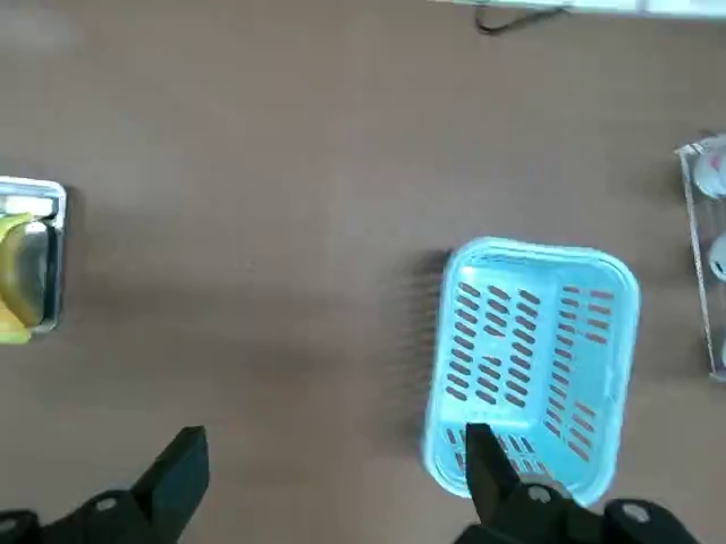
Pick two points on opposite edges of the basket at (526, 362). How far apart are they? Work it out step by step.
True span ≈ 20.5 cm
Edges: (434, 362), (628, 383)
Apparent span = √((628 − 434)² + (383 − 362)²) = 195 px
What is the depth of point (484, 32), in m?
0.59
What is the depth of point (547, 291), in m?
0.60
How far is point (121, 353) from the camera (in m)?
0.62
